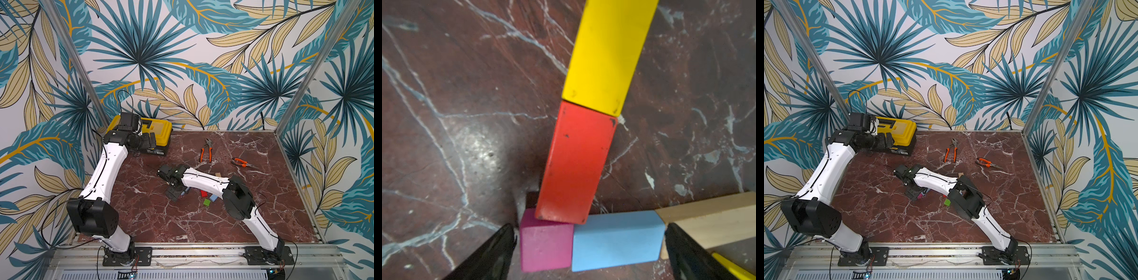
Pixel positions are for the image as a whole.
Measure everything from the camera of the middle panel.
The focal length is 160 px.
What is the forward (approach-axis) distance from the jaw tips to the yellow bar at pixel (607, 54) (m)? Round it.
0.02 metres
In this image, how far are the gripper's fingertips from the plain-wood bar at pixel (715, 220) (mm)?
90 millimetres
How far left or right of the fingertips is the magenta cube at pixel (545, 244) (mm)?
26 millimetres left
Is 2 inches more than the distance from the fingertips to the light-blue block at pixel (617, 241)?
Yes
